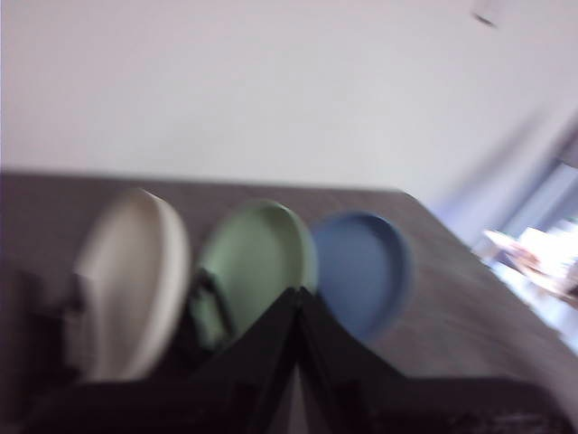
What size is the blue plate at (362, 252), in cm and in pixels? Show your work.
Physical span ≈ 17.7 cm
Edge pixels: (357, 212), (370, 336)
Span in pixels = √((370 − 357)² + (336 − 212)²) = 125 px
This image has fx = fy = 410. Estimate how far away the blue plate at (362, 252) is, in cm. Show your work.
Distance = focal length × physical span / span in pixels = 410 × 17.7 / 125 = 58.1 cm
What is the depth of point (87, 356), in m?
0.402
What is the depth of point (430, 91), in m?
0.991
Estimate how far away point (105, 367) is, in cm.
38.9
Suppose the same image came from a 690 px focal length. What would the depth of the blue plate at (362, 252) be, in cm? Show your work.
Distance = focal length × physical span / span in pixels = 690 × 17.7 / 125 = 97.7 cm
